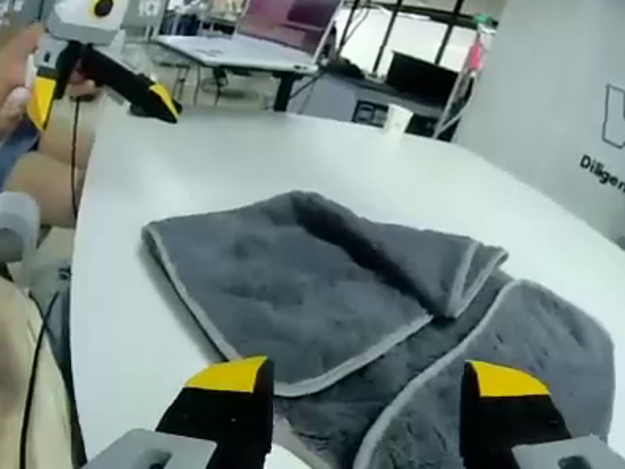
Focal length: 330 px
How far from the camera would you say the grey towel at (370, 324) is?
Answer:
23.3 centimeters.
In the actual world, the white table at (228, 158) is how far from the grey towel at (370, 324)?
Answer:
32.1 centimeters.
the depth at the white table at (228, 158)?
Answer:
45.3 centimeters.
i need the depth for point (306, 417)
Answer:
15.7 centimeters.
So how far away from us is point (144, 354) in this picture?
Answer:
17.5 centimeters.
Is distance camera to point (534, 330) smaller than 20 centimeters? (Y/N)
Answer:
N.
